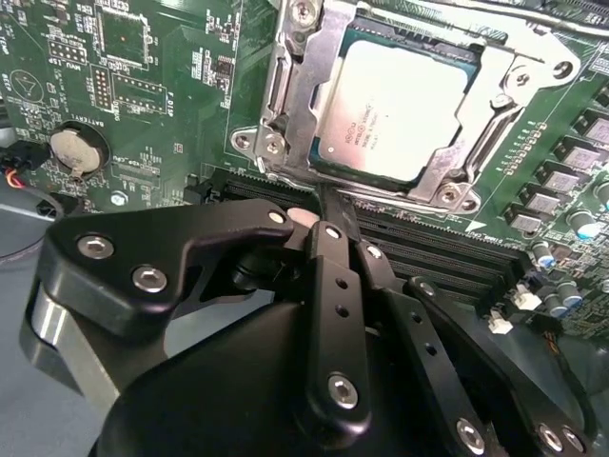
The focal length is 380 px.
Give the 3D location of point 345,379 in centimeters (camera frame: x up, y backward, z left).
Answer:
(-2.6, -6.5, -0.7)

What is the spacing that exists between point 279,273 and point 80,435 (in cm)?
8.6

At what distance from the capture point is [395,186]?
0.484ft

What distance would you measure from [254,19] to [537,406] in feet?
0.431

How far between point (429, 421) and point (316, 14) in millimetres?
109

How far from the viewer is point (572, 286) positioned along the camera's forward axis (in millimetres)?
176

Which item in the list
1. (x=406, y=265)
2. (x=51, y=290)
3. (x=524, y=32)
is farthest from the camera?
(x=406, y=265)

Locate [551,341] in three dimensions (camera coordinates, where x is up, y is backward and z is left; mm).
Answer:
(-58, -189, -126)

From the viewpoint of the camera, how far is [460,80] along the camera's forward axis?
11.7 centimetres

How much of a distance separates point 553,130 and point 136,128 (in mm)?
156

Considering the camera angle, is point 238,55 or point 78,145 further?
point 78,145

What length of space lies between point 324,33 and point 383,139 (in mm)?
40

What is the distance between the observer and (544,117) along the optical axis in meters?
0.129

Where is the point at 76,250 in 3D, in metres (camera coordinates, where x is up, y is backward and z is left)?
(-0.004, -0.067, 0.041)

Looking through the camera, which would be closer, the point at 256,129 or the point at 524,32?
the point at 524,32

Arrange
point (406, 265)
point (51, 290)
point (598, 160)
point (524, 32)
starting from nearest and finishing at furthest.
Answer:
1. point (51, 290)
2. point (524, 32)
3. point (598, 160)
4. point (406, 265)

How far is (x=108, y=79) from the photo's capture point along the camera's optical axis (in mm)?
138

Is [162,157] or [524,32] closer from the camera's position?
[524,32]

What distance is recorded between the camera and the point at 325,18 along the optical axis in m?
0.111

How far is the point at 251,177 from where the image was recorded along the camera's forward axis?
0.525ft

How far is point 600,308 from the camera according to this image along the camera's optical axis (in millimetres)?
187

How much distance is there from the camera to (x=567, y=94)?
0.123 metres

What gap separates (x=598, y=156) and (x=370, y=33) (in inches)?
3.52
